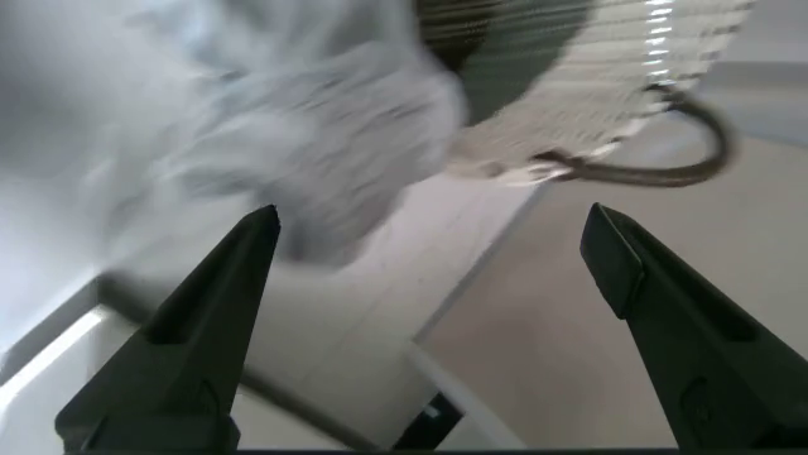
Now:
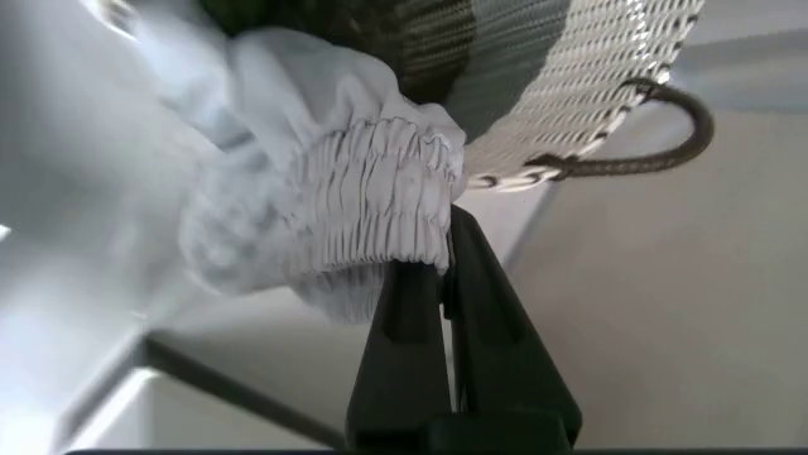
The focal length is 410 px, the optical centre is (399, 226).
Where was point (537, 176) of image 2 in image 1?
[545, 172]
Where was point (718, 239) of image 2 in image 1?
[698, 260]
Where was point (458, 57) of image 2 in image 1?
[476, 32]
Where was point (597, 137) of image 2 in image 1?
[613, 140]
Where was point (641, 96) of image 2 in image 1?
[666, 105]
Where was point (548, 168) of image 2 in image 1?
[558, 165]
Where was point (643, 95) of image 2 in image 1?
[667, 103]
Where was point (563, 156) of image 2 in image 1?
[575, 155]
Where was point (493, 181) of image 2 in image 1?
[496, 171]
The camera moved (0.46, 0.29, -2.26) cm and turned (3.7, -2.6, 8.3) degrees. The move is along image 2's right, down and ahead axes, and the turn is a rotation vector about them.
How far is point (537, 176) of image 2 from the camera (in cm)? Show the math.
Same point in image 1: (545, 172)
Lens distortion: small
With the camera's turn undone = (545, 172) rotated by (-3.7, 2.6, -8.3) degrees = (557, 176)
Disparity in x = 557 - 537 = 20 px
Pixels from centre = 557 - 399 = 158 px
Depth = (focal length × move right - pixels from centre × move ahead) / disparity = (410 × 0.46 - 158 × (-2.26)) / 20 = (188.6 - (-357.08)) / 20 = 545.68 / 20 = 27.3 cm
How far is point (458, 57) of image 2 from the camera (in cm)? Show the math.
Same point in image 1: (476, 32)
Lens distortion: small
With the camera's turn undone = (476, 32) rotated by (-3.7, 2.6, -8.3) degrees = (466, 52)
Disparity in x = 466 - 458 = 8 px, too small to triangulate
Depth by eye ≈ 59.5 cm
